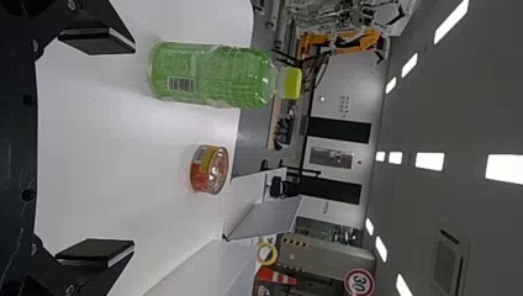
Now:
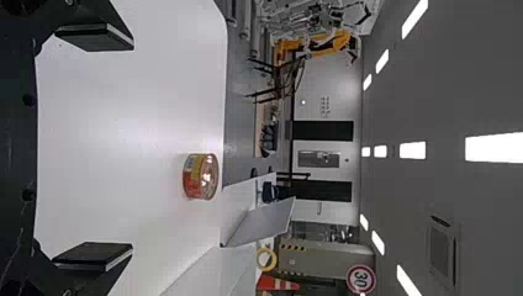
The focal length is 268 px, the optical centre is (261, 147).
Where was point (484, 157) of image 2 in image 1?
[505, 177]
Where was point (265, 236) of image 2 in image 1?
[269, 232]
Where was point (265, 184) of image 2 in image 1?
[275, 178]
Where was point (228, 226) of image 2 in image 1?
[233, 217]
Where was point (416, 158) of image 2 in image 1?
[432, 169]
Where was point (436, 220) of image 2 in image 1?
[445, 235]
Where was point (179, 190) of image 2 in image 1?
[186, 182]
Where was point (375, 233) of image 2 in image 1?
[379, 239]
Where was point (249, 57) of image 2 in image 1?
[273, 47]
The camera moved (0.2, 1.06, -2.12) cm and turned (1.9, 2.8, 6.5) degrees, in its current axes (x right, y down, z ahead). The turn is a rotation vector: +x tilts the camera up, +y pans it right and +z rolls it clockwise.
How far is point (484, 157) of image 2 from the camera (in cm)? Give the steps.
Same point in image 1: (505, 177)
Lens distortion: small
Without the rotation = (505, 177) rotated by (-1.9, -2.8, -6.5) degrees = (485, 159)
Disparity in y = 159 - 157 = 2 px, too small to triangulate
Depth by eye ~ 271.7 cm
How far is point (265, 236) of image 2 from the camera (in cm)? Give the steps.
Same point in image 1: (269, 232)
Lens distortion: small
Without the rotation = (269, 232) rotated by (-1.9, -2.8, -6.5) degrees = (266, 241)
Disparity in y = 241 - 236 = 5 px, too small to triangulate
Depth by eye ~ 89.9 cm
